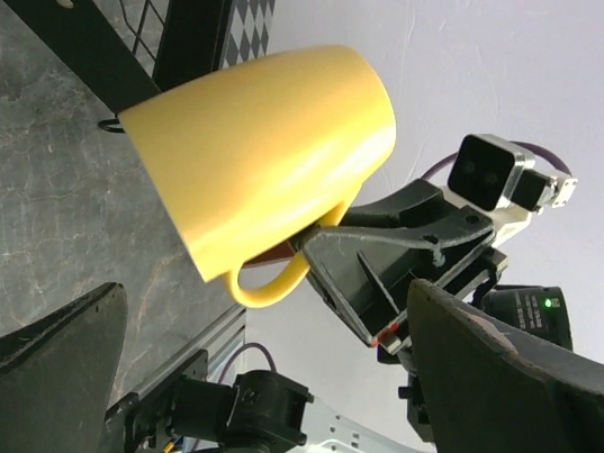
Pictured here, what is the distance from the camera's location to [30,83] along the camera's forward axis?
295 millimetres

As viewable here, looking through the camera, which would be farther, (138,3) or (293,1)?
(293,1)

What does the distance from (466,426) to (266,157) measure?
0.114 metres

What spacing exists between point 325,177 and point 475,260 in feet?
0.451

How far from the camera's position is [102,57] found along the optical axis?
27.7cm

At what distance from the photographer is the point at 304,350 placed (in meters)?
0.836

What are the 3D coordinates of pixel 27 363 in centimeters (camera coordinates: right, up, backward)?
(-5.1, -2.5, -8.6)

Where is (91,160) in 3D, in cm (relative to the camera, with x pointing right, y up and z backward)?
(-16.3, 5.1, -36.7)

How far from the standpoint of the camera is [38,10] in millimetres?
243

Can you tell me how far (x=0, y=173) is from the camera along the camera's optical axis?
0.277 meters

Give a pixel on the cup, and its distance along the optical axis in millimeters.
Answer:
(264, 159), 183 millimeters

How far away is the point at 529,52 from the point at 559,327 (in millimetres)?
551

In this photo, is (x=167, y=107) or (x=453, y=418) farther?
(x=167, y=107)

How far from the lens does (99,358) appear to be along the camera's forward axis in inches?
4.82

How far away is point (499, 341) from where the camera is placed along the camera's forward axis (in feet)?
0.323

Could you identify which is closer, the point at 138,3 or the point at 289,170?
the point at 289,170

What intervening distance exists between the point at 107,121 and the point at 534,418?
1.183 feet

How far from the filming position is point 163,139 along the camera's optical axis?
6.85 inches
